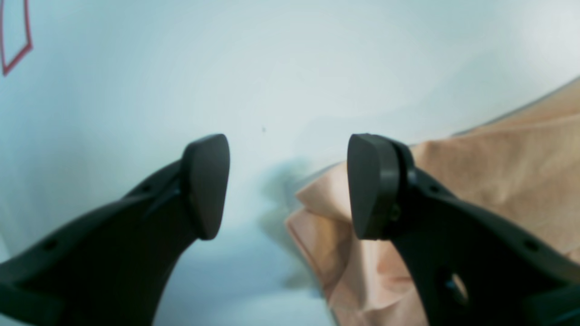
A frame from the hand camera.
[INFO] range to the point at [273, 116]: 19 centimeters
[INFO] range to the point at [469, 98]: 14 centimeters
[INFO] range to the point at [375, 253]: 17 centimeters
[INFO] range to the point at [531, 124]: 14 centimeters
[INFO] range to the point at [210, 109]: 21 centimeters
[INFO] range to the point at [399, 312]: 18 centimeters
